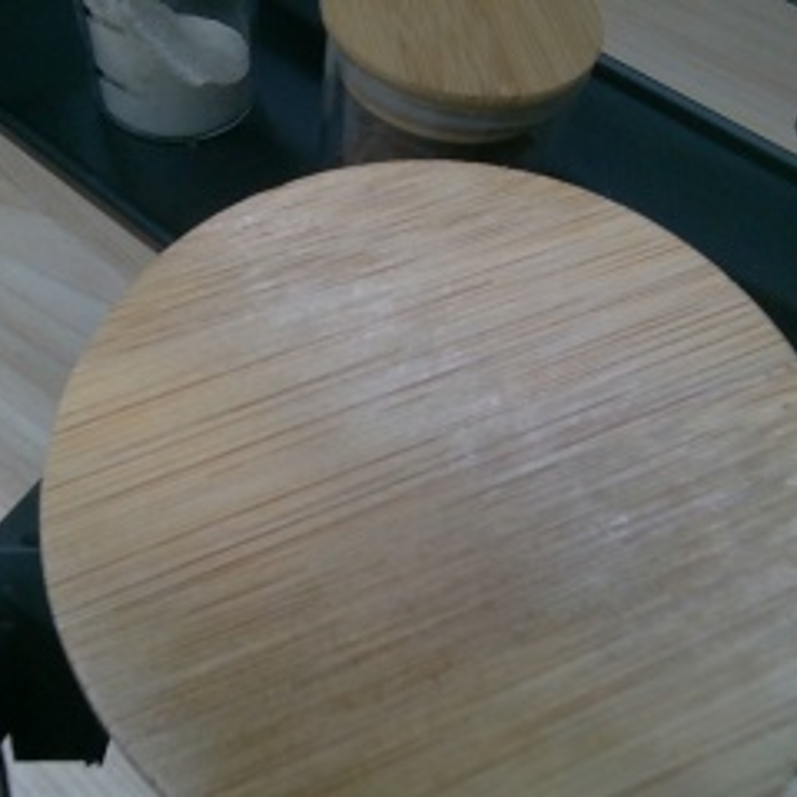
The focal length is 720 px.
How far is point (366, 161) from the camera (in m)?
0.183
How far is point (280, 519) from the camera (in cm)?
5.9
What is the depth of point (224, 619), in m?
0.056
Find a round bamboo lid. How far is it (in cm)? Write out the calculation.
Position in the image: (469, 54)
Edges: (347, 54), (596, 54)
Size in pixels = 596 - 347 = 249 px
Real size ≈ 5.8 cm
Distance = focal length * real size / size in pixels = 720 * 5.8 / 249 = 16.8 cm
